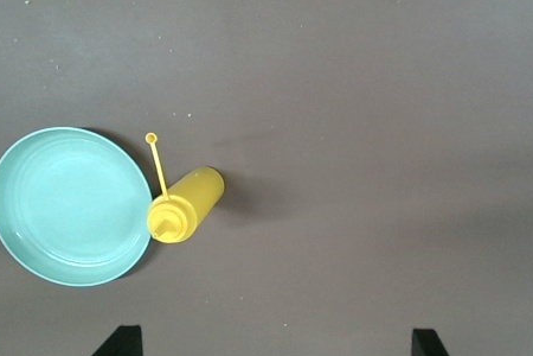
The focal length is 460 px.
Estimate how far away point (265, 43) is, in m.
0.531
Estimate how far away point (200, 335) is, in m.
0.607
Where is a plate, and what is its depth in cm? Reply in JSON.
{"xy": [70, 196], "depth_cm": 56.5}
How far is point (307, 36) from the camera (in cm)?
52.9
